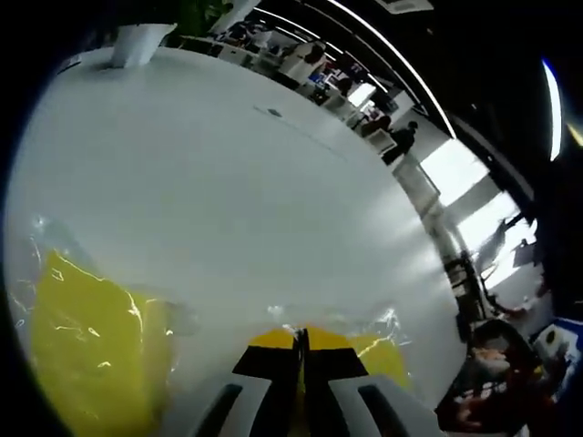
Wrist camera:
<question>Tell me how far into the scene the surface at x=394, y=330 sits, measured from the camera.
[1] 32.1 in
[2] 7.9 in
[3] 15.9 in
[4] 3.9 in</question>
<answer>2</answer>
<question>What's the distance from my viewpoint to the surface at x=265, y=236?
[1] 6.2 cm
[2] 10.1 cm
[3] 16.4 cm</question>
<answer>3</answer>
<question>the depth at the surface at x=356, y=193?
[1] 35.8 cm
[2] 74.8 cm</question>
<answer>1</answer>
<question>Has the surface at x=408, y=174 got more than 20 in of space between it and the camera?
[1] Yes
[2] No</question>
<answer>1</answer>
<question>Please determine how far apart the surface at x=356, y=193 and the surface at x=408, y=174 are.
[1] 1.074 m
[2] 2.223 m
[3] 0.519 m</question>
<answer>1</answer>
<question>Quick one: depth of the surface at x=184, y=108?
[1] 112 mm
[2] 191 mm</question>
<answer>2</answer>
